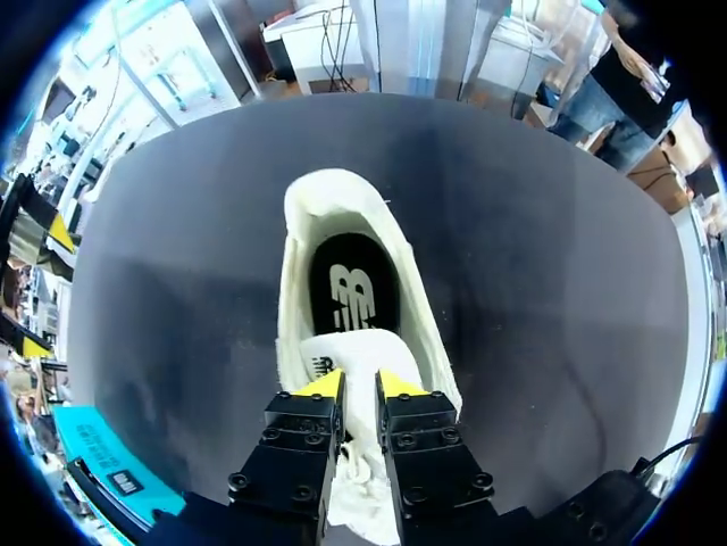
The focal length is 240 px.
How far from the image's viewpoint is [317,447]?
0.063 metres

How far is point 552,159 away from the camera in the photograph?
0.226m

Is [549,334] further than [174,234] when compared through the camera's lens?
No

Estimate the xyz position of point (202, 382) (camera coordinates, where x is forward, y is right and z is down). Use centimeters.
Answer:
(20.3, -17.4, 11.4)

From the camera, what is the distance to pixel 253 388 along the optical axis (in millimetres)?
198

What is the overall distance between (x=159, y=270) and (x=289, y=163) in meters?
0.227

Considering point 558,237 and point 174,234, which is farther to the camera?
point 174,234

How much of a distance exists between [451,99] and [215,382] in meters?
0.817

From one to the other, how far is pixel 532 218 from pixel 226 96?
7.501 feet

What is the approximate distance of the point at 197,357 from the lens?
0.210m

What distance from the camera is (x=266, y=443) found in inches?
2.44

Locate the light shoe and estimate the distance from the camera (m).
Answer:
(298, 256), 0.130 m

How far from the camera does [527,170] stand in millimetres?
225

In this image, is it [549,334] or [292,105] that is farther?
[292,105]

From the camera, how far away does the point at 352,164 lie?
243mm

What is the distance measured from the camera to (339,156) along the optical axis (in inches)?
9.74

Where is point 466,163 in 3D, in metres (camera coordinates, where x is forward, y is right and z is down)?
(0.232, 0.119, -0.131)

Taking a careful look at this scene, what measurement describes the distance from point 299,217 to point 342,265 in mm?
55

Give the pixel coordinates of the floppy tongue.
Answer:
(339, 356)
